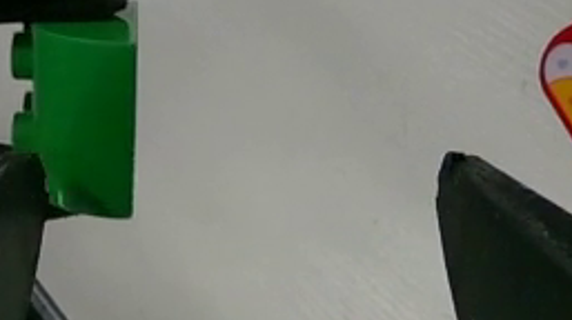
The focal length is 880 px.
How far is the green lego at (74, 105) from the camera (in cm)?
15.4
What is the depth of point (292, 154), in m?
0.43
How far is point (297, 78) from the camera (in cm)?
43.7
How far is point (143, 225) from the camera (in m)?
0.49
